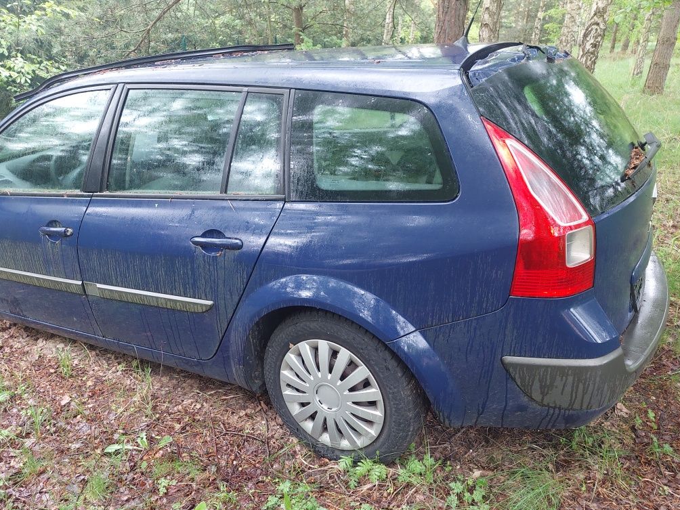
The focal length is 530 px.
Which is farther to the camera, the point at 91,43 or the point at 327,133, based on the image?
the point at 91,43

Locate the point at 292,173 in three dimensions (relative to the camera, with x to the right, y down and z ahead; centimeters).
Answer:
(-20, -34, 219)

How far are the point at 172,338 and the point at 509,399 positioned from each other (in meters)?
1.65

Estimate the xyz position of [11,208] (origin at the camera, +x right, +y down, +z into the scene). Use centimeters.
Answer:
(-193, -27, 305)

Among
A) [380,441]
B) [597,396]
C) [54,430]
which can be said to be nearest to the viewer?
[597,396]

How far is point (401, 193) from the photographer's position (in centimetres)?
198

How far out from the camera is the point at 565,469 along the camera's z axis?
7.33ft

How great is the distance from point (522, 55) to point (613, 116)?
0.54 metres

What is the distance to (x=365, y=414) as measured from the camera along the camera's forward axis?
2198 mm

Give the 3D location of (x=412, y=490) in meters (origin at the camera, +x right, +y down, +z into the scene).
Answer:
(0.30, 0.98, 2.18)

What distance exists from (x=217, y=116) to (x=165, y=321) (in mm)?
1046

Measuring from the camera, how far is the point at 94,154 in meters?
2.76

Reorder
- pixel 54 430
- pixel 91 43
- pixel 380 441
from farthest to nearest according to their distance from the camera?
pixel 91 43, pixel 54 430, pixel 380 441

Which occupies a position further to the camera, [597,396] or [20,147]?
[20,147]

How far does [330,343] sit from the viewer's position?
217 centimetres

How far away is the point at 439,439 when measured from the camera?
2457 millimetres

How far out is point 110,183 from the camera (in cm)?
272

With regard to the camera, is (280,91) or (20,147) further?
(20,147)

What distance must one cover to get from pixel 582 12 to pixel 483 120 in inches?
1302

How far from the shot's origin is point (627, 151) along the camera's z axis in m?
2.34

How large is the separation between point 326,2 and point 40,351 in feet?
37.9

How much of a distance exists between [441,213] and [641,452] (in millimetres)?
1445

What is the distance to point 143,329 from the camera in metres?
2.75
